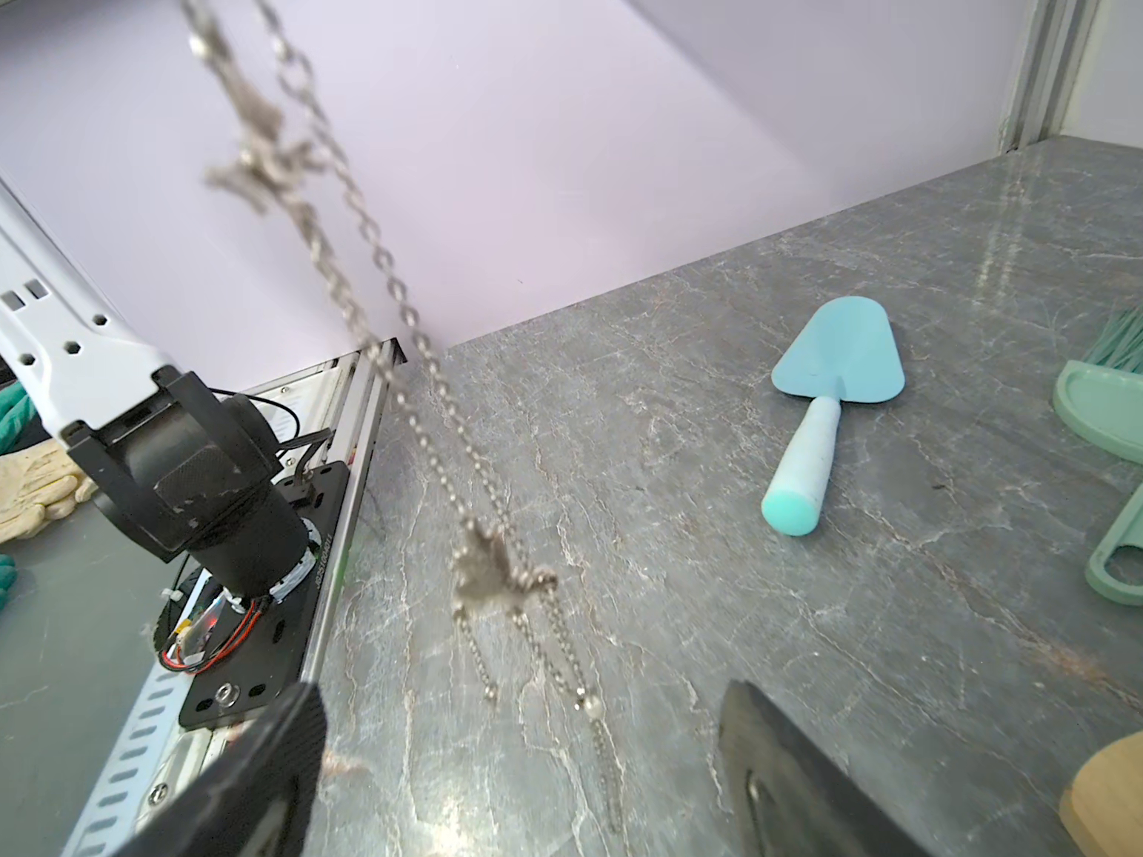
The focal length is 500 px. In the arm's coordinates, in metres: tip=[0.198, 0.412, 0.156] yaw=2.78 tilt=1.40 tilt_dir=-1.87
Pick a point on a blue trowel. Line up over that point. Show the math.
Blue trowel: at (840, 362)
Going straight down, the gripper lands: below the image
Offset right in the image ≈ 0.180 m
Offset up in the image ≈ 0.245 m
Image right, in the arm's axes = (cos(yaw), sin(yaw)) = (cos(2.78), sin(2.78)) = (-0.935, 0.354)
Image up, in the arm's axes = (-sin(yaw), cos(yaw)) = (-0.354, -0.935)
Move = offset right × image right + offset up × image up = 0.180 × (-0.935, 0.354) + 0.245 × (-0.354, -0.935) = (-0.255, -0.165) m
New position = tip + move = (0.198, 0.412) + (-0.255, -0.165) = (-0.057, 0.247) m
Distance to move = √((-0.255)² + (-0.165)²) = 0.304 m
Already lined up (within 0.02 m)? 0.304 ≥ 0.02, so no
